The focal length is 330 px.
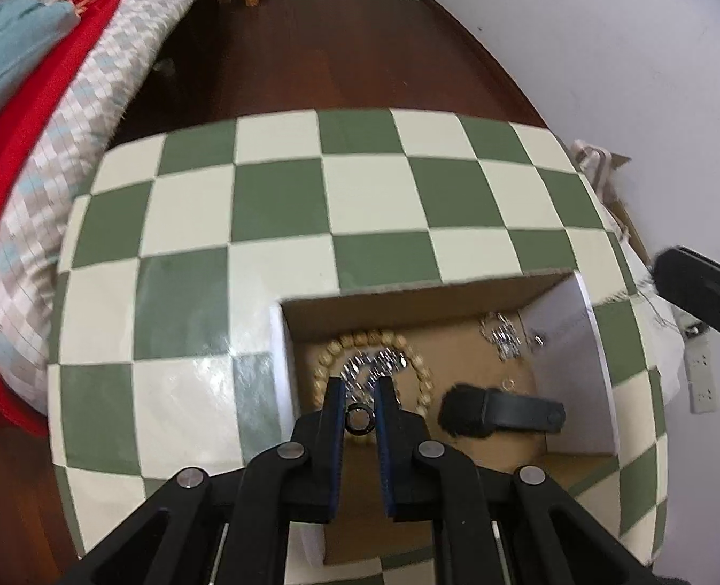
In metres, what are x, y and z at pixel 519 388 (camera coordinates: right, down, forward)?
(0.117, 0.070, 0.214)

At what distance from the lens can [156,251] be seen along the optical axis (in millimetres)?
214

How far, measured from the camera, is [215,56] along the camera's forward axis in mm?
995

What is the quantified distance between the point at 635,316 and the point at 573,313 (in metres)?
0.178

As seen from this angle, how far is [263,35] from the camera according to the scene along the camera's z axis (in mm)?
1088

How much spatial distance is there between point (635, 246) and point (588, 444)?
808 millimetres

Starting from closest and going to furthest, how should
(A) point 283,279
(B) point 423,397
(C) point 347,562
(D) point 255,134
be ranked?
(C) point 347,562
(B) point 423,397
(A) point 283,279
(D) point 255,134

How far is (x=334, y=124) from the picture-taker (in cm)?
28.1

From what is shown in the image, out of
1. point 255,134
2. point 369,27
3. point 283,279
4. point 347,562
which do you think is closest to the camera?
point 347,562

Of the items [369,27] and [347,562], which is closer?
[347,562]

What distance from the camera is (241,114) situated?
0.869 meters

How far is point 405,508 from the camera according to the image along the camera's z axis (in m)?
0.066

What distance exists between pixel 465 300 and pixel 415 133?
0.193m

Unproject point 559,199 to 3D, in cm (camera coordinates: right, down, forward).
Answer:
(21.2, -10.0, 29.3)

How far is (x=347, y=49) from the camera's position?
3.559ft

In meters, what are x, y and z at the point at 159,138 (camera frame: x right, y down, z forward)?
(-0.198, -0.154, 0.254)

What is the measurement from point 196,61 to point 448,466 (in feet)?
4.960

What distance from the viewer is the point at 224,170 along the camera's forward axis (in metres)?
0.247

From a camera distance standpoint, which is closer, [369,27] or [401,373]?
[401,373]

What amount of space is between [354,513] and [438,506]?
0.454ft

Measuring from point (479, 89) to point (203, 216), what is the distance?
1333 mm

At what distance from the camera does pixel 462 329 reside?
0.223 metres
